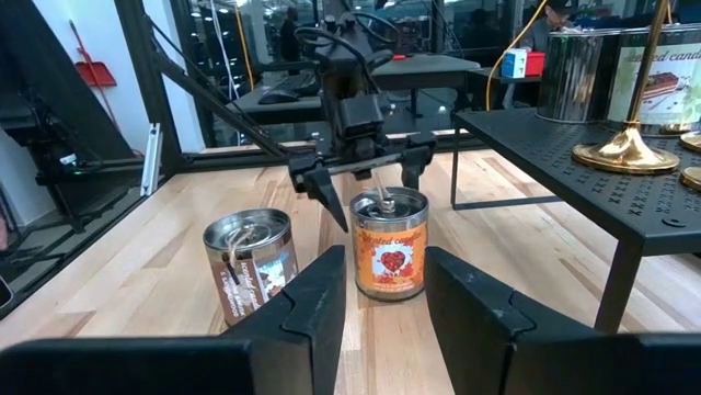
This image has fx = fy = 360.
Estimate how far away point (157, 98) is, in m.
0.71
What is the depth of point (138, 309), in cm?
36.6
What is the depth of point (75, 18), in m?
3.23
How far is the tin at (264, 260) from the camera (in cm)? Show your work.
Real span: about 7.0 cm
Edge pixels: (212, 275), (294, 252)
Apparent span = sqrt((294 - 212)^2 + (275 - 252)^2) = 85 px
Depth = focal length * real span / apparent span = 360 * 7.0 / 85 = 29.6 cm
